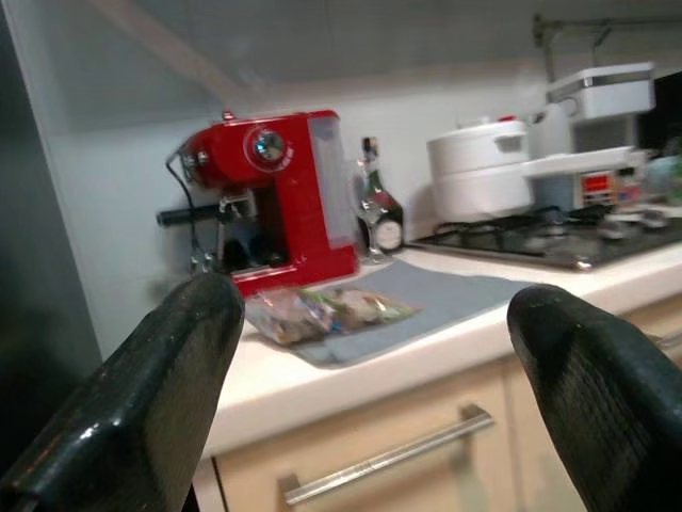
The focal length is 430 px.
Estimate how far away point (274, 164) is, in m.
0.650
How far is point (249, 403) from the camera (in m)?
0.317
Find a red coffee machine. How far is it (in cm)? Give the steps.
Pixel: (275, 168)
Endpoints: (194, 210), (348, 188)
Size in pixels = √((348 - 194)² + (210 - 188)²) = 156 px
True size ≈ 25.9 cm
Depth = focal length × true size / size in pixels = 430 × 25.9 / 156 = 71.4 cm
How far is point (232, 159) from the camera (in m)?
0.632
